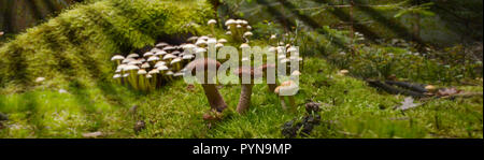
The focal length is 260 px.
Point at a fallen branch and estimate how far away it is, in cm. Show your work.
Position in the image: (408, 86)
Endpoints: (385, 81), (426, 89)
Apparent span = sqrt((426 - 385)^2 + (89 - 81)^2) = 42 px
True span ≈ 7.3 cm
Distance = focal length * true span / apparent span = 260 * 7.3 / 42 = 45.2 cm
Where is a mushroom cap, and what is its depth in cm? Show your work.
Position in the image: (202, 64)
Endpoints: (186, 67), (219, 62)
Apparent span = sqrt((219 - 186)^2 + (67 - 62)^2) = 33 px
True span ≈ 5.6 cm
Distance = focal length * true span / apparent span = 260 * 5.6 / 33 = 44.1 cm
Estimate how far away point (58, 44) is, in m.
0.738
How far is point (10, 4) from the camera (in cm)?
58.5
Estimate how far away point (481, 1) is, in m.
0.425
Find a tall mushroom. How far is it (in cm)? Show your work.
Position in the image: (208, 86)
Endpoints: (199, 58), (221, 112)
Apparent span = sqrt((221 - 199)^2 + (112 - 58)^2) = 58 px
True span ≈ 11.2 cm
Distance = focal length * true span / apparent span = 260 * 11.2 / 58 = 50.2 cm
